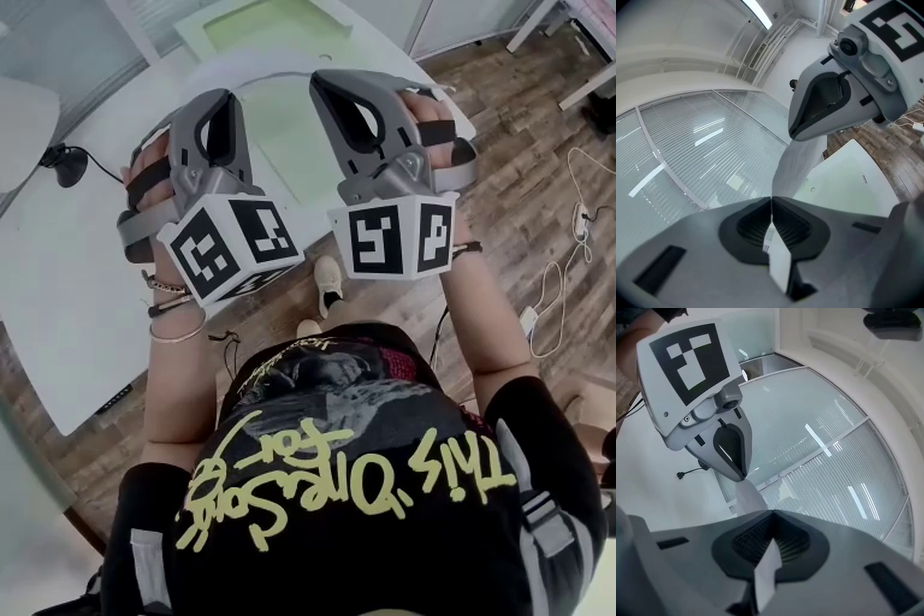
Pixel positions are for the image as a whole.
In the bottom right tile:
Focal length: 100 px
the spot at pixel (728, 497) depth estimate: 0.566 meters
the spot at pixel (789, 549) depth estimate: 0.063 meters
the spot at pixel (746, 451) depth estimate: 0.149 meters
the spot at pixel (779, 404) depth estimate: 0.714 meters
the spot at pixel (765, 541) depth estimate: 0.082 meters
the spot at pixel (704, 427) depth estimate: 0.088 meters
